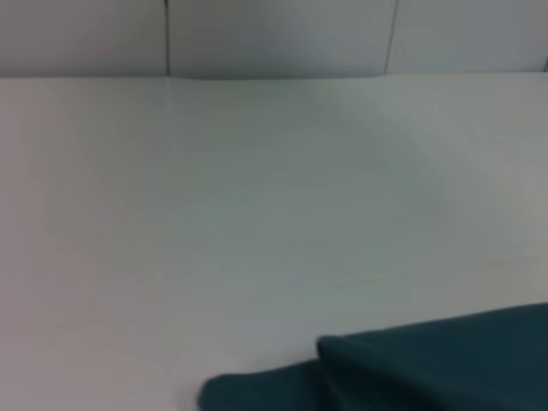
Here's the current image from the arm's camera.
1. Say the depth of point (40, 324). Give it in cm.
~32.4 cm
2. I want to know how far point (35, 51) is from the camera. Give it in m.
~0.780 m
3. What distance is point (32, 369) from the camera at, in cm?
~29.2 cm
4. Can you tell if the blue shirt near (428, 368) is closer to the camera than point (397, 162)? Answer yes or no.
yes
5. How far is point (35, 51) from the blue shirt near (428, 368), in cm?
~73.0 cm
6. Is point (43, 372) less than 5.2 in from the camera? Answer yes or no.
no
